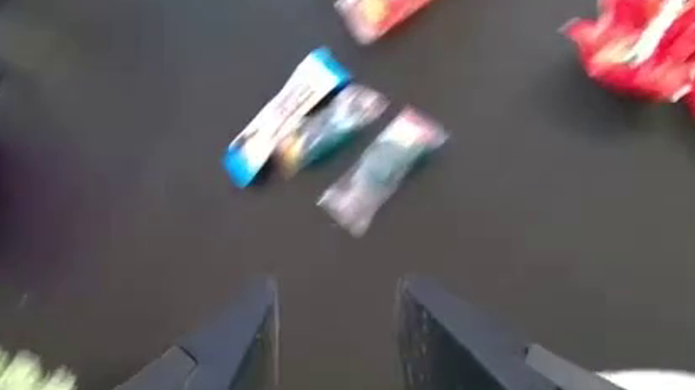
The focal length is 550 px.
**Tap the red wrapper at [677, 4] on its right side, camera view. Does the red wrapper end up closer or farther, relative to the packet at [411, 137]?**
Closer.

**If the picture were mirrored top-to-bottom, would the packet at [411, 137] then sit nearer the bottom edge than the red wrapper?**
No.

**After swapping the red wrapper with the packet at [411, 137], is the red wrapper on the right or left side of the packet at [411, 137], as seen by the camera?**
Left.

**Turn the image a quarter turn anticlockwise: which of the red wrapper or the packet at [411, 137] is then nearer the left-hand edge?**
The red wrapper.

